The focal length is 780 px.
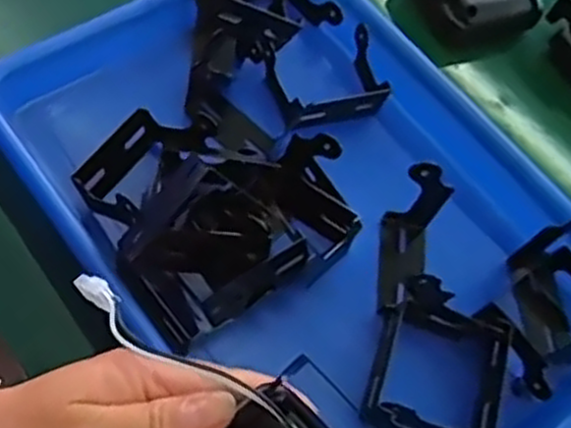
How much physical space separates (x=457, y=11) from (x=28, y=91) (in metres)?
0.285

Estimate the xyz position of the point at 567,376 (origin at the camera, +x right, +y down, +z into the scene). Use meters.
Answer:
(0.144, 0.085, 0.439)

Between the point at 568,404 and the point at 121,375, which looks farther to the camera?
the point at 568,404

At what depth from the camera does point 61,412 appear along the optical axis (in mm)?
270

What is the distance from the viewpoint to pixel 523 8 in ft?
1.811

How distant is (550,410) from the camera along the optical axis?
41.5 centimetres

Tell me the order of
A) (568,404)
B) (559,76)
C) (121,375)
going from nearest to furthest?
(121,375) → (568,404) → (559,76)

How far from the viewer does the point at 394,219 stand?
0.455 m

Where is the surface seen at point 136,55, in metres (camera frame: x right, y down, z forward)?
(-0.092, -0.097, 0.464)

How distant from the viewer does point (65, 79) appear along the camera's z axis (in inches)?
17.44

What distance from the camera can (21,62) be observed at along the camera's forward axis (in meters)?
0.421

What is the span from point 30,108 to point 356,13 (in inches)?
8.66

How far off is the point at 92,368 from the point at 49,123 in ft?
0.653

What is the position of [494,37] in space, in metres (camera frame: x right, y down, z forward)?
(0.139, -0.121, 0.560)

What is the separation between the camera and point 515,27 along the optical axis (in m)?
0.562

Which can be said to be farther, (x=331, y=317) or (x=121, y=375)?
(x=331, y=317)

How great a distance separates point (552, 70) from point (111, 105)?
312 mm

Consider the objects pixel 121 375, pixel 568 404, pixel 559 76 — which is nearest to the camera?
pixel 121 375

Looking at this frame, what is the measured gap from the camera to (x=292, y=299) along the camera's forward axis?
428 millimetres

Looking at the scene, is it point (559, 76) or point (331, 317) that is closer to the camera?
point (331, 317)

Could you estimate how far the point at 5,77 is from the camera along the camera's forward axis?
417 millimetres

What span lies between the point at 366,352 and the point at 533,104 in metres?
0.262

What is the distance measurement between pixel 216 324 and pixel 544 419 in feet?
0.549
